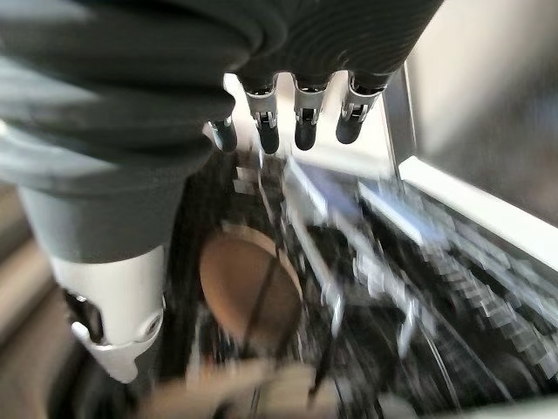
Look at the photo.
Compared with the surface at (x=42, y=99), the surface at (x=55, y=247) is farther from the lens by 0.8 inches.
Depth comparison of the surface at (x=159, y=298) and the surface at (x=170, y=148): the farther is the surface at (x=159, y=298).
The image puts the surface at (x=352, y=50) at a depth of 2.8 inches.
